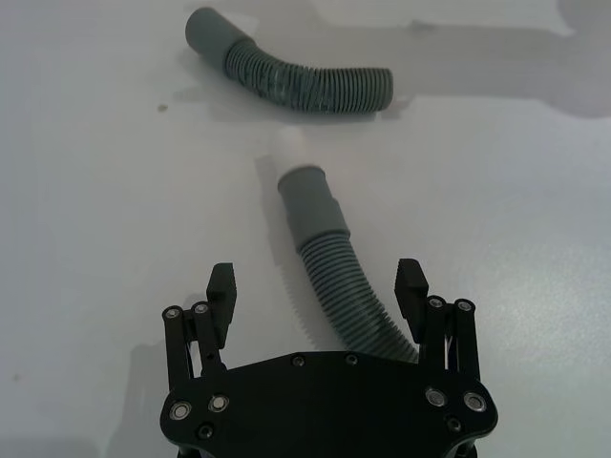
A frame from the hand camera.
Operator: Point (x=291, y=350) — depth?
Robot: It's roughly 19.1 cm from the lens.
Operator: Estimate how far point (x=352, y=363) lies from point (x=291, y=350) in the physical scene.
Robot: My estimate is 8.6 cm.
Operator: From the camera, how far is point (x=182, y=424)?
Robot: 9.5 cm or so.
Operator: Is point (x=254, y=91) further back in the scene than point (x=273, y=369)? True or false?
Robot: True.
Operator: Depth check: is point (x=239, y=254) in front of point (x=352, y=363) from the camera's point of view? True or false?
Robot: False.
